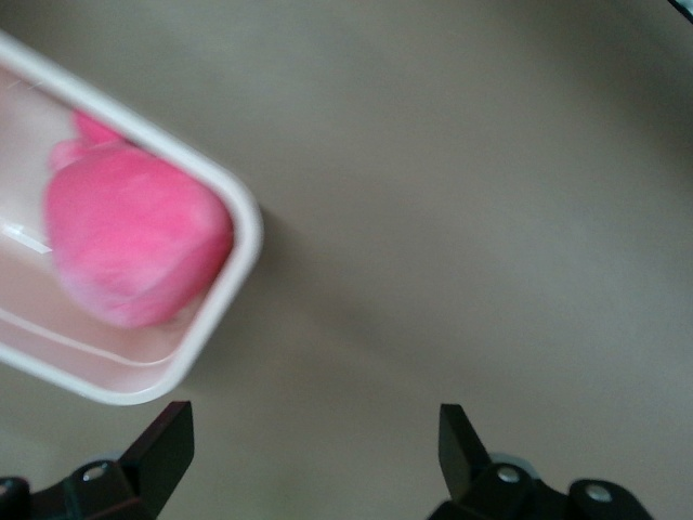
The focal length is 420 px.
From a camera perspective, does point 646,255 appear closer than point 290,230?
No

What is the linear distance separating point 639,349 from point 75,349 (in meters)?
0.695

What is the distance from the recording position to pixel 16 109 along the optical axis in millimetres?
431

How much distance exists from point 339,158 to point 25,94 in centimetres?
33.1

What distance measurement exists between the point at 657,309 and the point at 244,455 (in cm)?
59.6

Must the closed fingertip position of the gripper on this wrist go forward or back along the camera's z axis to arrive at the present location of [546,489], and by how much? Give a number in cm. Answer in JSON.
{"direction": "back", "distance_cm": 5.8}

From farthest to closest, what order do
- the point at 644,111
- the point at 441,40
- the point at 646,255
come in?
the point at 646,255, the point at 644,111, the point at 441,40

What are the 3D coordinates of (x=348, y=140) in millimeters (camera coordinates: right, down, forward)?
(-1, -137, 473)

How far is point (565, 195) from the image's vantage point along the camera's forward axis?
513 mm

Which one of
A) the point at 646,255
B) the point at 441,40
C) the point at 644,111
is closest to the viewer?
the point at 441,40

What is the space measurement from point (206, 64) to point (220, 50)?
0.069 feet

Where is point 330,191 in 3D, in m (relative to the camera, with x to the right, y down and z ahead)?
(-0.021, -0.081, 0.485)

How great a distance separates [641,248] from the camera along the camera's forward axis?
541mm

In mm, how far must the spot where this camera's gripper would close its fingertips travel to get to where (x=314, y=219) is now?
347

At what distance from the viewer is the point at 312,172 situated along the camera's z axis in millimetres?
478

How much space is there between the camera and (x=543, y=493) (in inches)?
4.05

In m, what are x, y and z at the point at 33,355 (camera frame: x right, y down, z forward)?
(-0.279, 0.083, 0.367)

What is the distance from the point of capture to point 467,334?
54.7 cm

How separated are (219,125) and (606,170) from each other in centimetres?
46.3

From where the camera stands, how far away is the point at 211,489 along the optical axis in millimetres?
569

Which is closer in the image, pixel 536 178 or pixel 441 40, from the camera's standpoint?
pixel 441 40

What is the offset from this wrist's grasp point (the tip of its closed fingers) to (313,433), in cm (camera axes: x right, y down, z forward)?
(-3.7, 17.2, 39.8)

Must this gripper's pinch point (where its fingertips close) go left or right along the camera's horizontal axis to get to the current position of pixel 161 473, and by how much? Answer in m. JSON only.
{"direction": "left", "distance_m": 0.045}

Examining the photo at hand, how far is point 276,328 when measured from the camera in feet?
1.709

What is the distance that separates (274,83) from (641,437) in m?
0.706

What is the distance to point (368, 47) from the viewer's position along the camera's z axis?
17.74 inches
